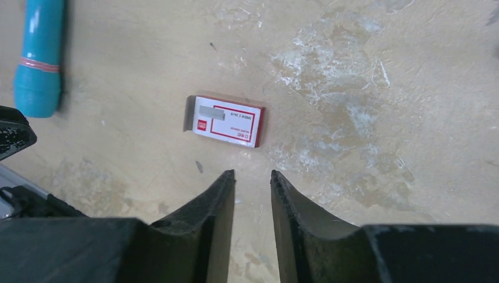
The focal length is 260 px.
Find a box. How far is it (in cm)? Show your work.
Pixel: (226, 120)
Endpoints: (219, 139), (227, 99)
Span in the image = sqrt((227 - 219)^2 + (139 - 99)^2) = 41 px
Real span: about 3.8 cm
Depth = focal length * real span / span in the image = 260 * 3.8 / 41 = 24.1 cm
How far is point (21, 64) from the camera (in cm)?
29.6
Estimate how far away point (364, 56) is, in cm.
20.2
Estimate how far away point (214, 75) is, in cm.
25.2
